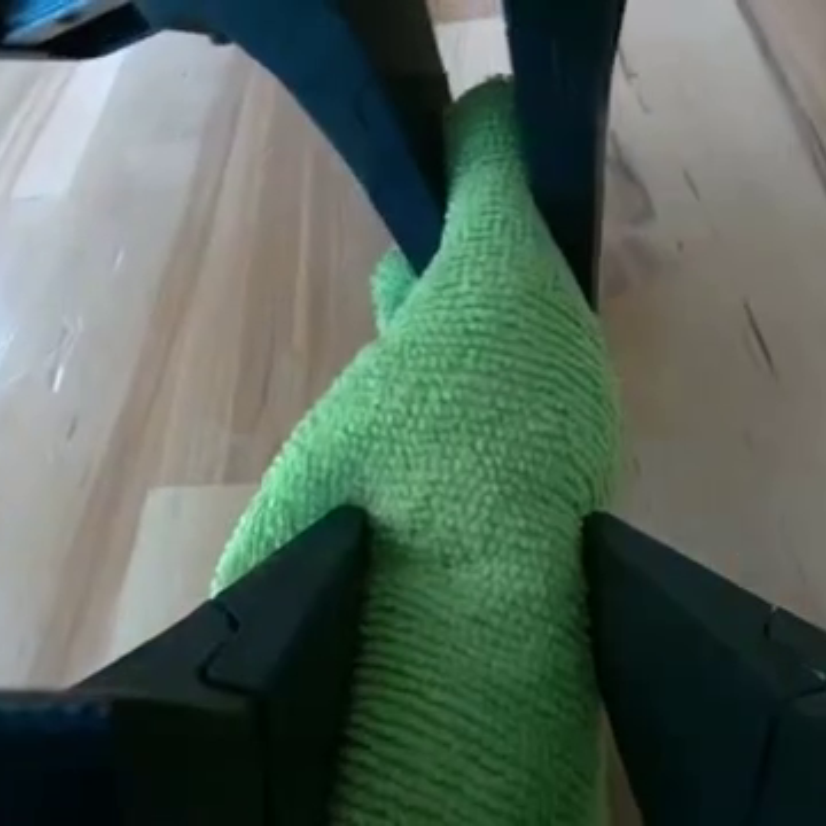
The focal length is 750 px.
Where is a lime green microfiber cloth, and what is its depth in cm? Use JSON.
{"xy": [457, 437], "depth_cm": 10.3}
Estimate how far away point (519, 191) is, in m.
0.11
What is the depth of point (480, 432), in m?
0.10
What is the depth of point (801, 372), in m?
0.14
